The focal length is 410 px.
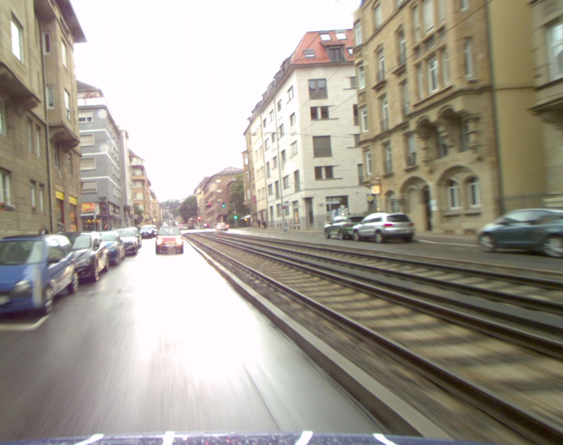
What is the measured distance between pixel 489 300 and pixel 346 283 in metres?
3.36

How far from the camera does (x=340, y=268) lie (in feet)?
44.9

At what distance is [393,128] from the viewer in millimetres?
32078

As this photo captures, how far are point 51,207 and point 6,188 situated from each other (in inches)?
221

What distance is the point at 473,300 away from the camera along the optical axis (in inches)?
332

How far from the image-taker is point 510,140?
24190mm

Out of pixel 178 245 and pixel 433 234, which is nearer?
pixel 178 245

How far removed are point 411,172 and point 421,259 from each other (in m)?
17.1

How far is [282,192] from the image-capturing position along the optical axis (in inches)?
2345

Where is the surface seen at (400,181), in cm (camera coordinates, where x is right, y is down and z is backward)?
(759, -280, -3172)

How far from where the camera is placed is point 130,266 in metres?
15.3

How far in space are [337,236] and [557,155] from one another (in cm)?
1298

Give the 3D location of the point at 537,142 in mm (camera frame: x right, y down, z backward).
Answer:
(11942, -3940, -24529)

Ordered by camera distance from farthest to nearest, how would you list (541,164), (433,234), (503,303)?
(433,234) > (541,164) > (503,303)

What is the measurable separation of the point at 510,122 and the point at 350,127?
93.5ft

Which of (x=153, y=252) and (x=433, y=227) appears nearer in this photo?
(x=153, y=252)

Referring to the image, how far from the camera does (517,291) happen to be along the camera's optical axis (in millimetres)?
9536

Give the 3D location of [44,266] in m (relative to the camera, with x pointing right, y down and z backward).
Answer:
(-4.37, 0.82, -6.64)

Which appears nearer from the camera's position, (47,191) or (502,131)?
(47,191)

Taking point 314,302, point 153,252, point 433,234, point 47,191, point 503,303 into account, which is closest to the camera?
point 503,303

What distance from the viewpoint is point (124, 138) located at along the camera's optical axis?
56896 millimetres

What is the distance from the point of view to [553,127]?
68.0ft

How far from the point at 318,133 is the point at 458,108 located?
89.0ft
